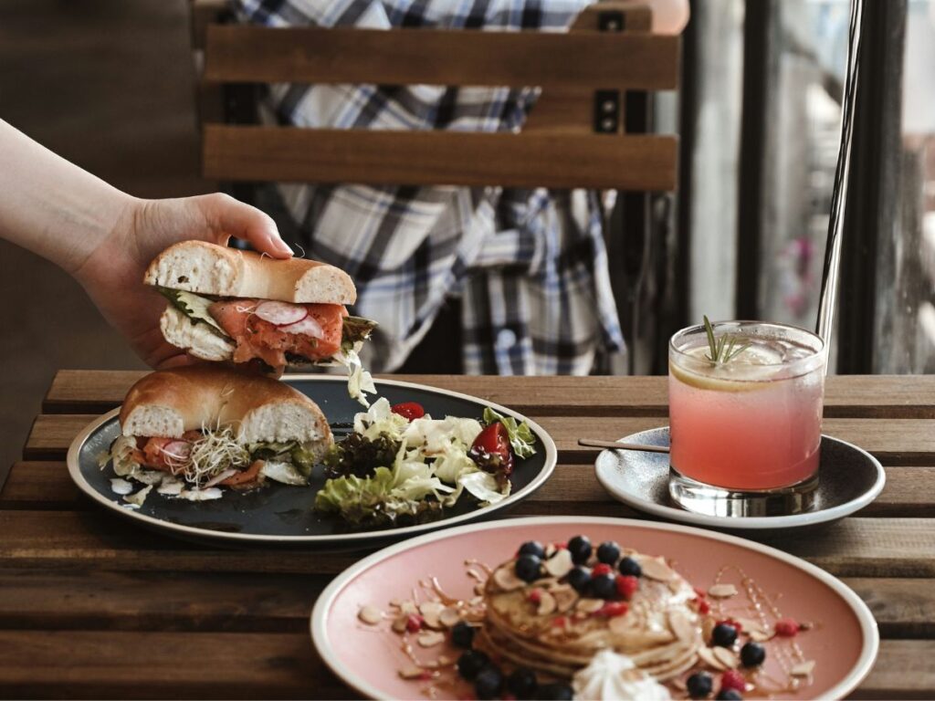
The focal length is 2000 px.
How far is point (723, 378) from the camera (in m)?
1.033
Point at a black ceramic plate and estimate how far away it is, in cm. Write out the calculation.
Pixel: (297, 502)
Edges: (83, 491), (554, 454)
Size in the image = √((554 - 83)² + (491 - 454)²) = 472 px
Actual size ≈ 25.1 cm
Depth = focal length · actual size / size in the image = 2000 · 25.1 / 472 = 106.4 cm
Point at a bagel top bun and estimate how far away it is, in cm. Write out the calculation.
Pixel: (221, 405)
Edges: (123, 400), (323, 415)
Size in the image = √((323 - 123)² + (415 - 400)²) = 201 px
Actual size ≈ 11.2 cm
Depth = focal length · actual size / size in the image = 2000 · 11.2 / 201 = 111.4 cm
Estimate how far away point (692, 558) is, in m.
0.980
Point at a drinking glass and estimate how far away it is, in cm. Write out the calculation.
Pixel: (745, 419)
Edges: (740, 514), (752, 321)
Size in the image = √((752 - 740)² + (514 - 321)²) = 193 px
Actual size ≈ 10.1 cm
Depth = focal length · actual size / size in the image = 2000 · 10.1 / 193 = 104.7 cm
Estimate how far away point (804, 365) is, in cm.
103.3
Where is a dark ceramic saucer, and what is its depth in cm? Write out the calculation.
Pixel: (654, 499)
Edges: (597, 479), (881, 488)
Size in the image = √((881 - 597)² + (488 - 479)²) = 284 px
Actual size ≈ 15.3 cm
Depth = focal length · actual size / size in the image = 2000 · 15.3 / 284 = 107.7 cm
